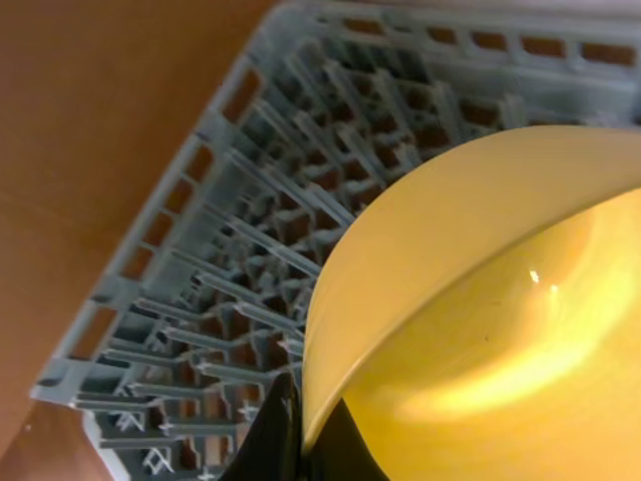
**Does the camera see point [140, 24] from a shorter distance than the yellow bowl near [522, 307]? Return a boolean.**
False

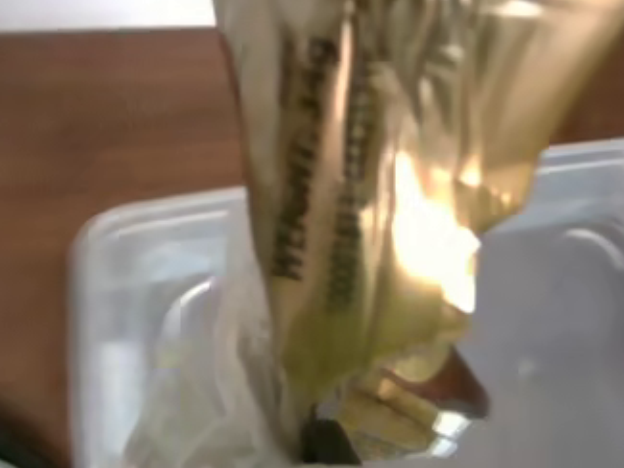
**Does the camera see the gold foil wrapper near [419, 129] from a shorter distance than point [171, 46]? Return a boolean.**
True

